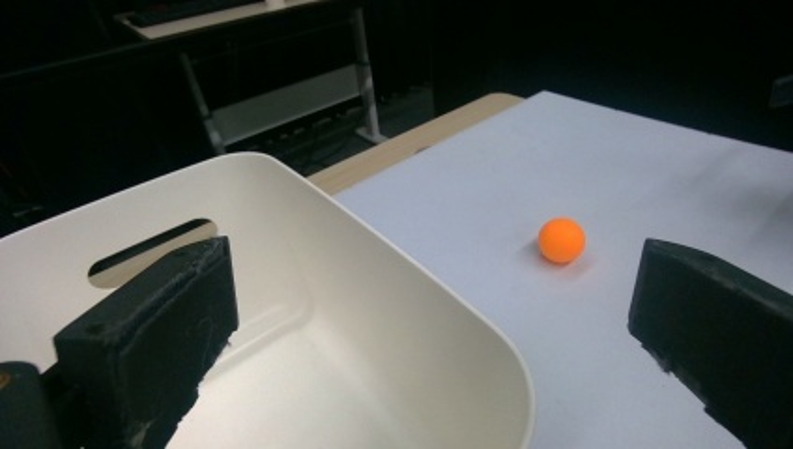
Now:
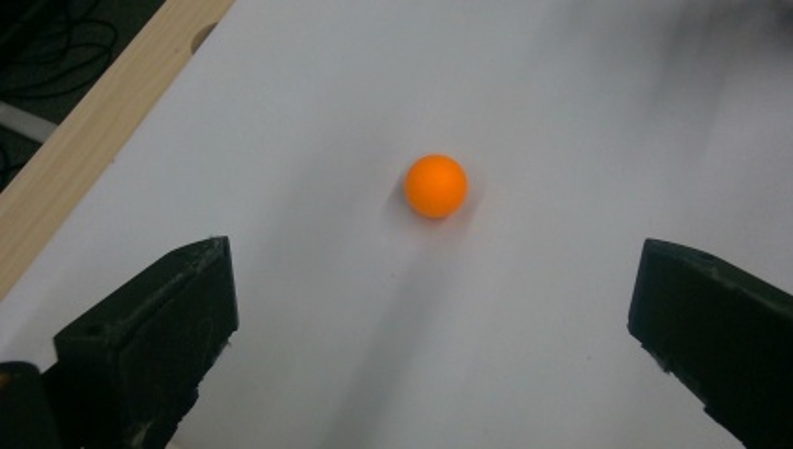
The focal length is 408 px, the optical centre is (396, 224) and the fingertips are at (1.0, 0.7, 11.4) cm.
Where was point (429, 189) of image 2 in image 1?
[557, 237]
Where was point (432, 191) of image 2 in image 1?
[559, 239]
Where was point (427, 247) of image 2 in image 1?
[546, 282]
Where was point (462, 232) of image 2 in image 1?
[576, 278]
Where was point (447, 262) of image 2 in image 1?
[558, 295]
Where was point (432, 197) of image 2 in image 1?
[558, 243]
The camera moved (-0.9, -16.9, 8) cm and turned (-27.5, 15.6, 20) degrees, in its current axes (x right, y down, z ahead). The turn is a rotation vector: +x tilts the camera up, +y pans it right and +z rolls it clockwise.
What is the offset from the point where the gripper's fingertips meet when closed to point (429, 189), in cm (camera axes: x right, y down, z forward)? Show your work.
In image 1: (557, 237)
Lens distortion: small
Without the rotation = (557, 237) rotated by (27.5, -15.6, -20) degrees = (410, -6)
Disparity in y = -6 - 189 = -195 px
Pixels from centre = -6 - 224 = -230 px
Depth = (focal length · move down - pixels from centre · move ahead) / disparity = (408 · (-16.9) - (-230) · 8) / (-195) = (-6895.2 - (-1840)) / (-195) = -5055.2 / (-195) = 25.9 cm
Right of the camera = (x - centre x) · depth / focal length = (429 - 396) · 25.9 / 408 = 2.1 cm
Down from the camera = (y - centre y) · depth / focal length = (189 - 224) · 25.9 / 408 = -2.2 cm
Offset = (right, down, depth) - fingertips = (2.1, -2.2, 25.9) - (1.0, 0.7, 11.4) = (1.1, -2.9, 14.5) cm
Between the fingers? no
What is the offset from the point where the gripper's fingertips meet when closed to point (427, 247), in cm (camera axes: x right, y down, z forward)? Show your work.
In image 1: (546, 282)
Lens distortion: small
Without the rotation = (546, 282) rotated by (27.5, -15.6, -20) degrees = (411, 48)
Disparity in y = 48 - 247 = -199 px
Pixels from centre = 48 - 224 = -176 px
Depth = (focal length · move down - pixels from centre · move ahead) / disparity = (408 · (-16.9) - (-176) · 8) / (-199) = (-6895.2 - (-1408)) / (-199) = -5487.2 / (-199) = 27.6 cm
Right of the camera = (x - centre x) · depth / focal length = (427 - 396) · 27.6 / 408 = 2.1 cm
Down from the camera = (y - centre y) · depth / focal length = (247 - 224) · 27.6 / 408 = 1.6 cm
Offset = (right, down, depth) - fingertips = (2.1, 1.6, 27.6) - (1.0, 0.7, 11.4) = (1.1, 0.9, 16.2) cm
Between the fingers? no
